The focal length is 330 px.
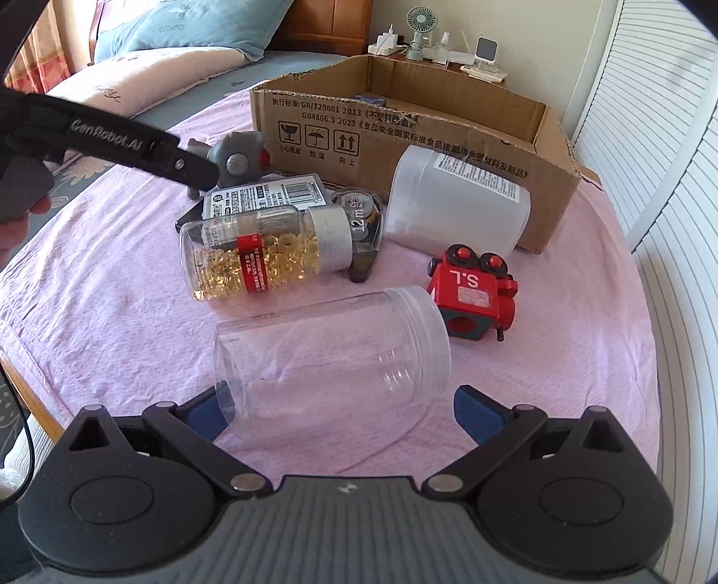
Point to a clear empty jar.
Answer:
[332, 354]

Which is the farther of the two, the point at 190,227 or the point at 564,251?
the point at 564,251

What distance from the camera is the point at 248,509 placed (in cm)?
4.8

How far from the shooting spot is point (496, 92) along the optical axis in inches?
12.90

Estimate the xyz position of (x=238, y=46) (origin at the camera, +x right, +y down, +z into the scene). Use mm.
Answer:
(-333, -803, 750)

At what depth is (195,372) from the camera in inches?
6.32

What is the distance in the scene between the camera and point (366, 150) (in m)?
0.22

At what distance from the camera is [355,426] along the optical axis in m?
0.15

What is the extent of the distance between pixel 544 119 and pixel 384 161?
273 mm

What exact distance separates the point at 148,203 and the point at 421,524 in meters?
0.30

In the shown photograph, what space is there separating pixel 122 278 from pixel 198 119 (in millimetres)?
285

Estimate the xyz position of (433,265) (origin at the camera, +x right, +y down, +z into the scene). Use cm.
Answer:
(5.1, -2.5, 19.2)

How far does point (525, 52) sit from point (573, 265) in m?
1.19

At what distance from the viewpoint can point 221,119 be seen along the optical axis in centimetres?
35.7

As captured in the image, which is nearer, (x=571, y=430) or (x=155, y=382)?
(x=571, y=430)

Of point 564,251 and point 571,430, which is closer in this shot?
point 571,430

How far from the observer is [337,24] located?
2.768ft

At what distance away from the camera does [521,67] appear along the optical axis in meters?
0.88
